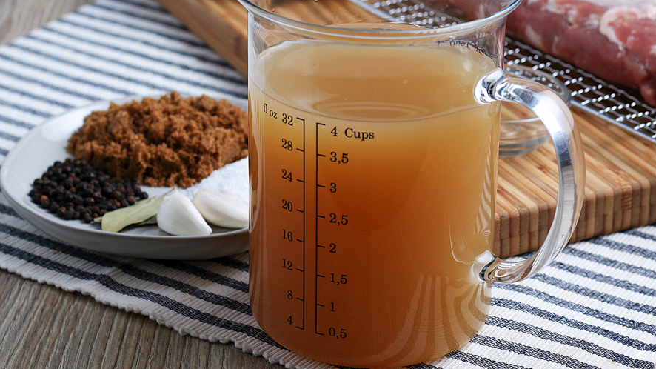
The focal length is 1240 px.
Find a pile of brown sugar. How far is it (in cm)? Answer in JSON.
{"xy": [164, 138], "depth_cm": 64.2}
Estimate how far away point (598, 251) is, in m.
0.634
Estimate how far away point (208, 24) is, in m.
0.832
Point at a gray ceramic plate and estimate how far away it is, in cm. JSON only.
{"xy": [91, 235], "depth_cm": 58.2}
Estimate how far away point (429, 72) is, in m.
0.500
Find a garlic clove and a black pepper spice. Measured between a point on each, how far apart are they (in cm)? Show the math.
Garlic clove: at (221, 209), depth ≈ 59.5 cm
Black pepper spice: at (82, 191), depth ≈ 61.0 cm
Difference across the image ≈ 7.0 cm
Depth difference = 61.0 − 59.5 = 1.5 cm
Total distance = √(difference across the image² + depth difference²) = √(7.0² + 1.5²) = 7.2 cm
